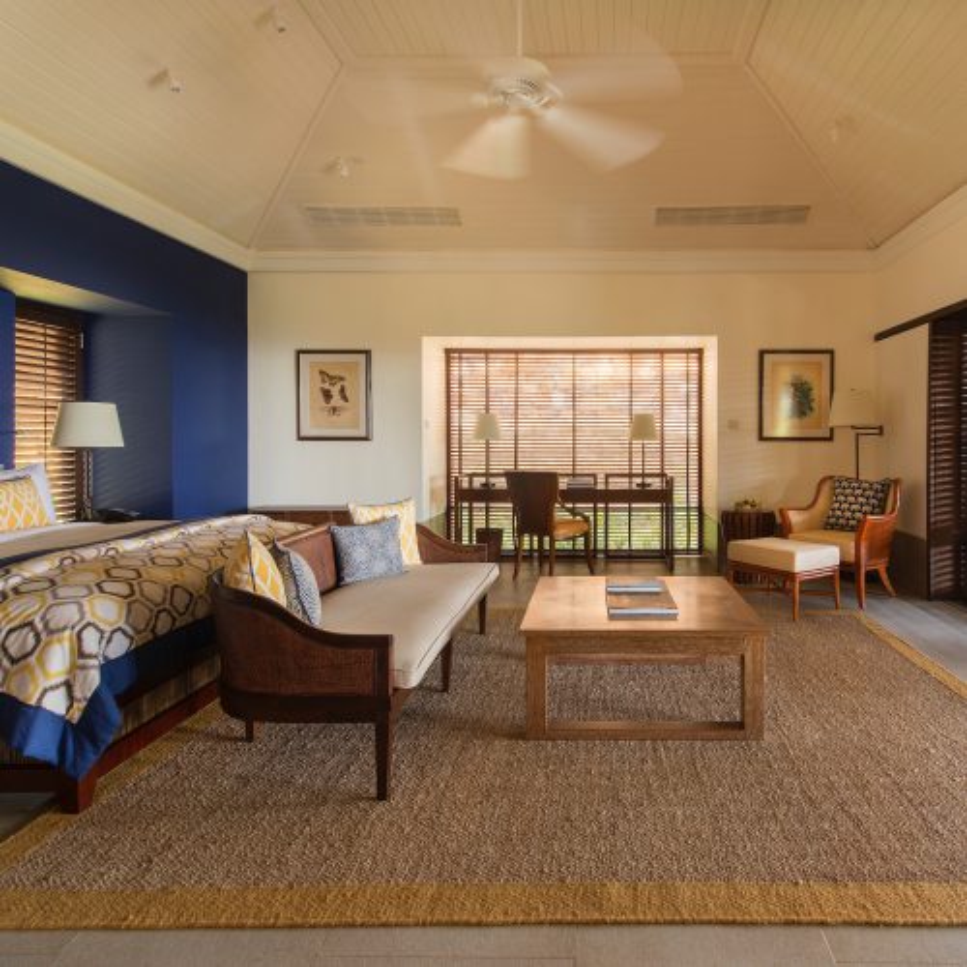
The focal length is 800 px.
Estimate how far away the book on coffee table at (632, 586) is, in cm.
404.7
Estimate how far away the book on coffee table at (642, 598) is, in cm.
367.1
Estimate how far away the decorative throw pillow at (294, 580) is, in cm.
315.0
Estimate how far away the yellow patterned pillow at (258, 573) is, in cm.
295.3
